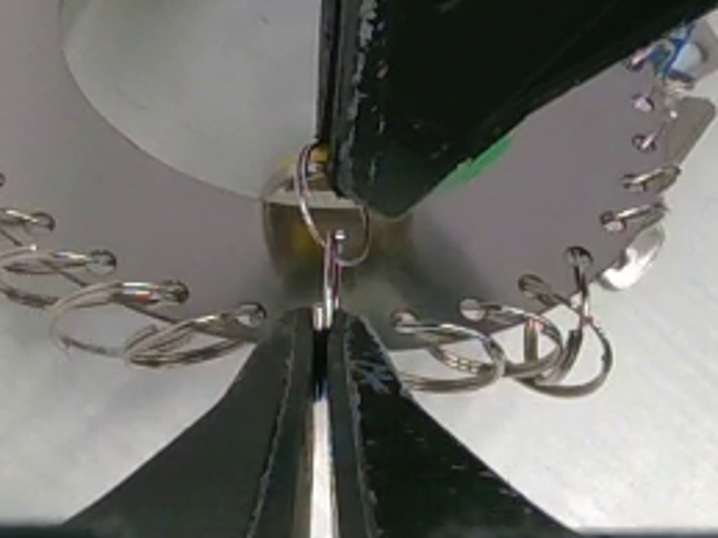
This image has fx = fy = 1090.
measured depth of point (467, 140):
15.8 cm
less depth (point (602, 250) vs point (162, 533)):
point (162, 533)
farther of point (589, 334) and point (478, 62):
point (589, 334)
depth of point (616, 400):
22.3 cm
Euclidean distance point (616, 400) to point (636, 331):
1.6 cm
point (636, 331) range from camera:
22.8 cm
